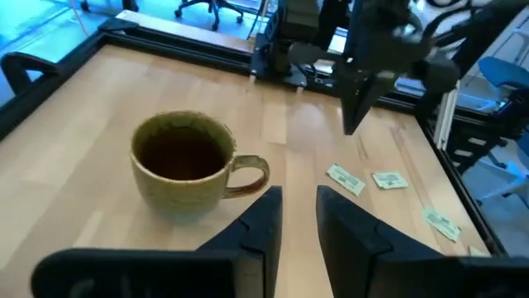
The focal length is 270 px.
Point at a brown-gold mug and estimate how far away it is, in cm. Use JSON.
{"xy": [186, 160], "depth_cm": 33.1}
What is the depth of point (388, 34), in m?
0.245
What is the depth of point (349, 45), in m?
0.291
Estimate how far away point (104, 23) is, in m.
0.553
